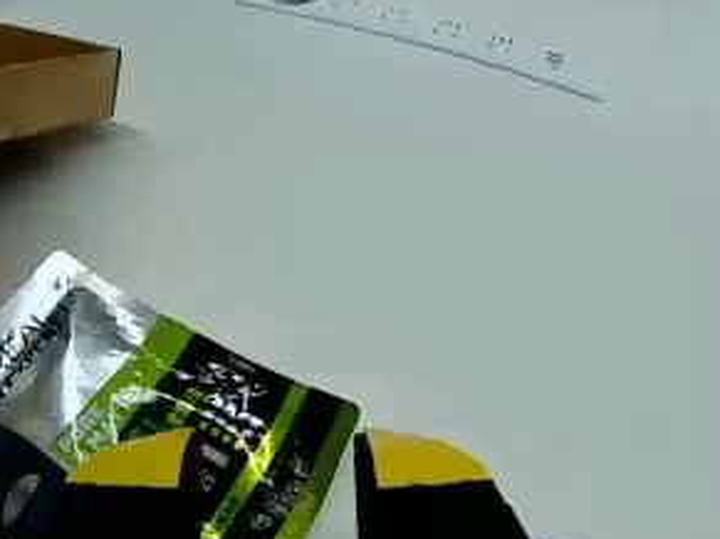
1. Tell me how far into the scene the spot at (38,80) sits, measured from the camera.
Estimated at 193 mm.
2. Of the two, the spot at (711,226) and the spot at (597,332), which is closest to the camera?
Should be the spot at (597,332).
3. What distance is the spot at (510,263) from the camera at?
It's about 237 mm away.
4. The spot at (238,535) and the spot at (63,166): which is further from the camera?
The spot at (63,166), I'd say.
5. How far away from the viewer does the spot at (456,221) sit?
Somewhere near 249 mm.
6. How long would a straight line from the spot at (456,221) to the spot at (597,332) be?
Estimated: 86 mm.
